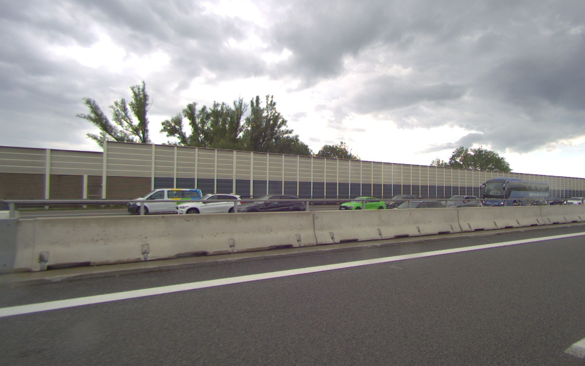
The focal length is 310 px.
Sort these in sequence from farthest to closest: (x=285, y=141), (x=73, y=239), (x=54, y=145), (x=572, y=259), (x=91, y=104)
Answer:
(x=285, y=141) > (x=91, y=104) > (x=54, y=145) > (x=572, y=259) > (x=73, y=239)

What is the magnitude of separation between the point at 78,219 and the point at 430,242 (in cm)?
801

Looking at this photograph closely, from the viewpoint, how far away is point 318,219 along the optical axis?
317 inches

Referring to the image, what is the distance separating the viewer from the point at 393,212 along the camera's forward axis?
9389 mm

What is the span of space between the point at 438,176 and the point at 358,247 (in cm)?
4944

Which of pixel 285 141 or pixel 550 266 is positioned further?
pixel 285 141

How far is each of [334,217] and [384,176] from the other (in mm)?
39151

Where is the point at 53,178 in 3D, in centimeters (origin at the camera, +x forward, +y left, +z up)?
(2673, 1994, 38)

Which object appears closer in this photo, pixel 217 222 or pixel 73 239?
pixel 73 239

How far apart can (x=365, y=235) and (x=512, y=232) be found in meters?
5.66

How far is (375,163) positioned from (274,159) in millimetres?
16019

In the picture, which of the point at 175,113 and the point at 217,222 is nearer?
the point at 217,222

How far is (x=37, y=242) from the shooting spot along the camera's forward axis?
5.28 metres

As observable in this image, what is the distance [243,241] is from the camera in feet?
22.6

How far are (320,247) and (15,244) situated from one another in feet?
18.2

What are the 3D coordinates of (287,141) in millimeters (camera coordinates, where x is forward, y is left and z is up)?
(55671, 877, 6972)

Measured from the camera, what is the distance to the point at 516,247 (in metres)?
8.03

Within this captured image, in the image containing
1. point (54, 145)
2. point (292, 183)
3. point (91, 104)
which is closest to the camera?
point (54, 145)

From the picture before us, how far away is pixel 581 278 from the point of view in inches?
205

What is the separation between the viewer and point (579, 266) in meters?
6.01

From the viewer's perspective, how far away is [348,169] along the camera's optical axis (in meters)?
42.0

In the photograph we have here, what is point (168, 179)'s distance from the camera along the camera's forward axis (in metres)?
31.1

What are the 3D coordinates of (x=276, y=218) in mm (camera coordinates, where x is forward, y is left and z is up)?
(7448, 375, -802)
